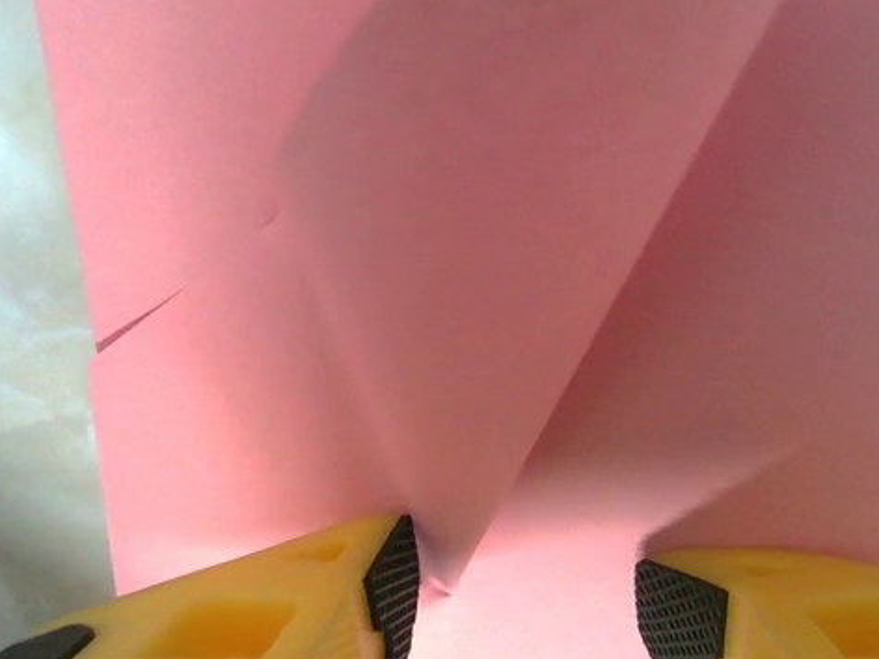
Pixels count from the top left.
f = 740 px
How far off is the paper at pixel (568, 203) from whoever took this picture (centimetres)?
6.6
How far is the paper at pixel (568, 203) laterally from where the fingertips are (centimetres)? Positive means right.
+0.1
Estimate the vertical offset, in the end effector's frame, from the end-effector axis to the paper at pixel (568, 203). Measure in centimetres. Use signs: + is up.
+4.9
